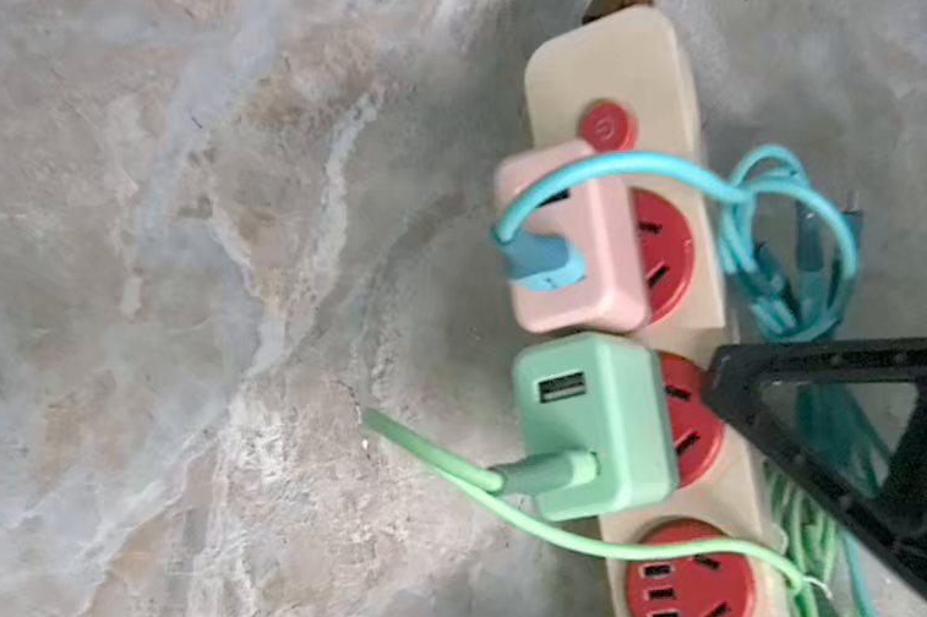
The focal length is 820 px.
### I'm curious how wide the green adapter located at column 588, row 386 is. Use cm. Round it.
4

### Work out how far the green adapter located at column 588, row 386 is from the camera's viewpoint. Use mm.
202

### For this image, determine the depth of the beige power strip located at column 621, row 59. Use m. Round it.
0.23

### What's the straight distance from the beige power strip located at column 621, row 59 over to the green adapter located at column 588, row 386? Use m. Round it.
0.09

